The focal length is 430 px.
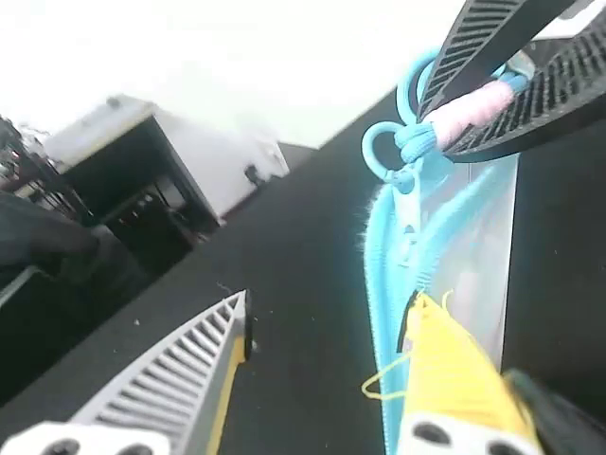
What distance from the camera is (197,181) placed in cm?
214.1

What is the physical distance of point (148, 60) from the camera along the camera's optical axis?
6.130 feet

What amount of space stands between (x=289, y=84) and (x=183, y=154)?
2.696 feet

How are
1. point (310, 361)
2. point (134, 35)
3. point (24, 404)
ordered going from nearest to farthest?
point (310, 361)
point (24, 404)
point (134, 35)

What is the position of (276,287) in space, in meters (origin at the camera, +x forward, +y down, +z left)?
(0.543, 0.083, 0.020)

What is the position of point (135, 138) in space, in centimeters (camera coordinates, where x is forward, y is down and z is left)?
(199.1, -38.2, 72.3)

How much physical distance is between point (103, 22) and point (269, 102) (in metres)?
0.835

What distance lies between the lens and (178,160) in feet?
6.843

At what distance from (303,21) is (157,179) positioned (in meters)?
1.153

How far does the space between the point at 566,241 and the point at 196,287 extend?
0.461 metres

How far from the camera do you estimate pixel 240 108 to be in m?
1.762

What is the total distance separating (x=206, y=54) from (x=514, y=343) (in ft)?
5.262

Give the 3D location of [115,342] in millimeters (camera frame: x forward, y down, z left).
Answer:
(603, 168, 246)

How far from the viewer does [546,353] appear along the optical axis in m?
0.338

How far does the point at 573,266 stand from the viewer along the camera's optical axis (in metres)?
0.392

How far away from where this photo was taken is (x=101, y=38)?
1.883 metres

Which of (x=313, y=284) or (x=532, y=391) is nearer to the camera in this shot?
(x=532, y=391)

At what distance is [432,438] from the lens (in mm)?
79

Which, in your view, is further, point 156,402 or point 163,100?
point 163,100

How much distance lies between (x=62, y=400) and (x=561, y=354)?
1.838 feet

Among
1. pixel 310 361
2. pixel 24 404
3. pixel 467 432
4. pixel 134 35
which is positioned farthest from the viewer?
pixel 134 35

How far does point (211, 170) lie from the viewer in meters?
2.099

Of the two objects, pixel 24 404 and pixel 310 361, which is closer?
pixel 310 361
